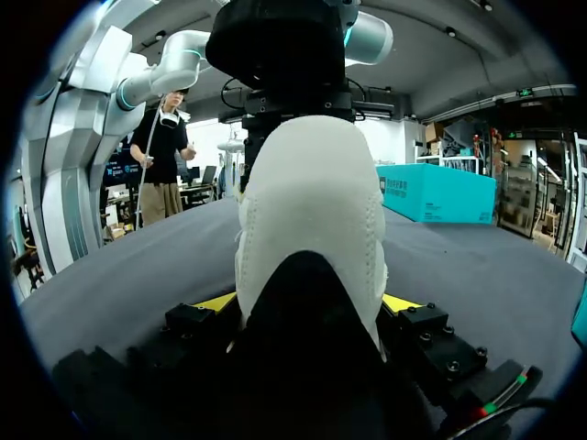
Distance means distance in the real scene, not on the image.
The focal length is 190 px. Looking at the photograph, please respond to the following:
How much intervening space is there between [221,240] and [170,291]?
145mm

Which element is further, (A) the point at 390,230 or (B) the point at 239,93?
(B) the point at 239,93

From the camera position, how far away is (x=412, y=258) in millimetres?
220

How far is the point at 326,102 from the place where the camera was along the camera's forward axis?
0.355 feet

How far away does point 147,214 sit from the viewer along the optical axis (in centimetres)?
106.6

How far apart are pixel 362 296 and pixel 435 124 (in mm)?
5373

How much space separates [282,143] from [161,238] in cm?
32.5

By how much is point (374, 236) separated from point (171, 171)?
1.592 meters

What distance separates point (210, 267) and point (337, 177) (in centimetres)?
18.5

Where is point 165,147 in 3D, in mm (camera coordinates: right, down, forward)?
(-1038, -573, 1038)

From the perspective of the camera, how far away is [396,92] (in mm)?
3959

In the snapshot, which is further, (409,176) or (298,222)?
(409,176)

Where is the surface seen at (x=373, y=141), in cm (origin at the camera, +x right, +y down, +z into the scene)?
(174.9, -223.4, 457.7)

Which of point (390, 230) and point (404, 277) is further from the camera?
point (390, 230)

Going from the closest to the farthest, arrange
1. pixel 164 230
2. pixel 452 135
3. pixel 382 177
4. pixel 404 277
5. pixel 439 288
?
pixel 439 288 < pixel 404 277 < pixel 164 230 < pixel 382 177 < pixel 452 135

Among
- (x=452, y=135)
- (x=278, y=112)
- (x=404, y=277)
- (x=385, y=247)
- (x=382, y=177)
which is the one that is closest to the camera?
(x=278, y=112)

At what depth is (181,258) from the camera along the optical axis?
0.684 feet

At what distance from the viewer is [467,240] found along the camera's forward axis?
0.268m

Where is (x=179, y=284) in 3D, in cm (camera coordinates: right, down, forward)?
(-12.7, 5.8, 15.4)

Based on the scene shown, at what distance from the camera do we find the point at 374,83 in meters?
3.753

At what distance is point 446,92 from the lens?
2.508m

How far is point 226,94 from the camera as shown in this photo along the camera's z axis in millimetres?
4141
